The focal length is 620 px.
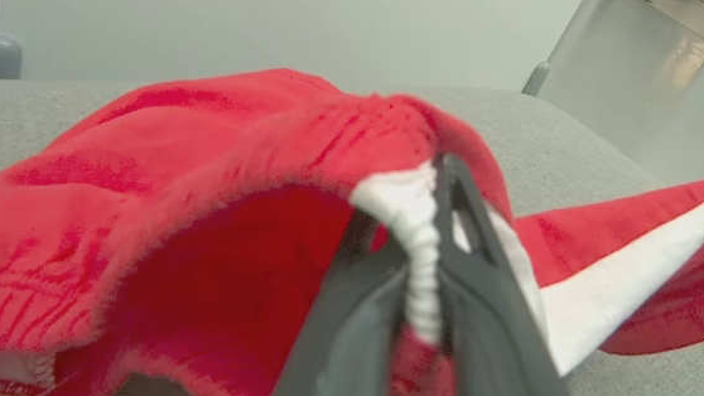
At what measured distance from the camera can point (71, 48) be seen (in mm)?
650

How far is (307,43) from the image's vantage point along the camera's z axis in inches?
32.10

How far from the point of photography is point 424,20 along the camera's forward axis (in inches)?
35.84

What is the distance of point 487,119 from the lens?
21.40 inches

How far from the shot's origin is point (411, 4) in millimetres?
869

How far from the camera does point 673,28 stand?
3465mm

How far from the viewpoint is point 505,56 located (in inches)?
42.65

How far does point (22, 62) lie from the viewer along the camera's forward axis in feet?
2.068

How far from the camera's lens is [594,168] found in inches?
21.58
